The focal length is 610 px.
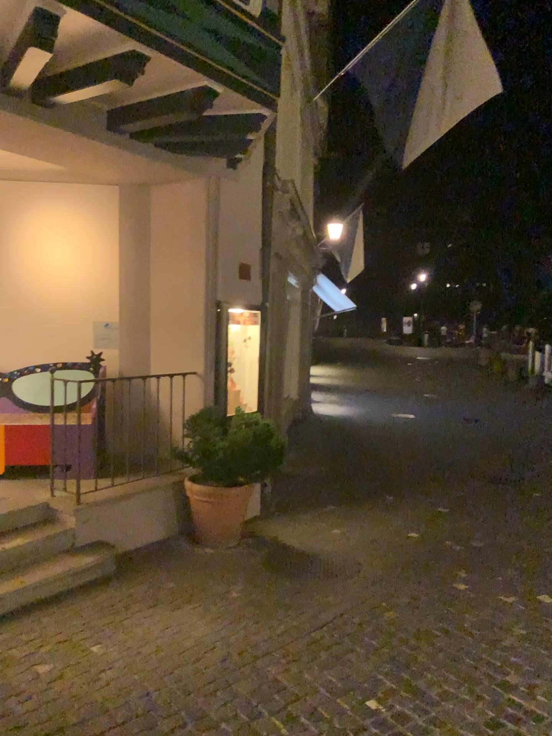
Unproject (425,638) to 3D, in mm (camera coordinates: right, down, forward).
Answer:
(822, 1519, 3348)

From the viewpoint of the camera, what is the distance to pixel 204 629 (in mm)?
3357

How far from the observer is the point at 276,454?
15.6 ft

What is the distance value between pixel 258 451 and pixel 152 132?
2.38 m

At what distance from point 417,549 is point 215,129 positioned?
3443 mm

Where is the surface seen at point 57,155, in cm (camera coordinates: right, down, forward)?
(-154, -145, 434)

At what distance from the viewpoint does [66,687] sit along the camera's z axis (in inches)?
109

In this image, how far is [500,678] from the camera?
299 centimetres

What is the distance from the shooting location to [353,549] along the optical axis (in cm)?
472

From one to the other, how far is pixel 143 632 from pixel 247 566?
113cm

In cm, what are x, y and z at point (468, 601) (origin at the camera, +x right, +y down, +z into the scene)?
(122, 152, 387)

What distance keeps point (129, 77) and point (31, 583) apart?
2.95 metres

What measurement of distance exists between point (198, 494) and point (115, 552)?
0.72m

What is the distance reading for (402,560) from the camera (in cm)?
452

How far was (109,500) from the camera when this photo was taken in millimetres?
4480

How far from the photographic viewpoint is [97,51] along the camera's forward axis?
3131 millimetres

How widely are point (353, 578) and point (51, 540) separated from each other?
204 cm

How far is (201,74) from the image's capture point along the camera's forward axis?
3.54m
